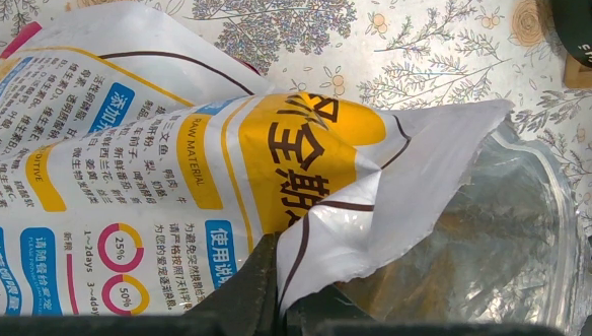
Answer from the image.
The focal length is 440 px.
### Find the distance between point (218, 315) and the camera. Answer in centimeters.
7.8 centimeters

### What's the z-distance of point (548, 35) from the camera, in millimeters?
420 millimeters

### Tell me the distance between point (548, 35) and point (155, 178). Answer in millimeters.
414 millimeters

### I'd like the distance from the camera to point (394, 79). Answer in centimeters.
38.3 centimeters

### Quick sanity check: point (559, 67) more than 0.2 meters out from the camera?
yes

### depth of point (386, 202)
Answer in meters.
0.122 meters

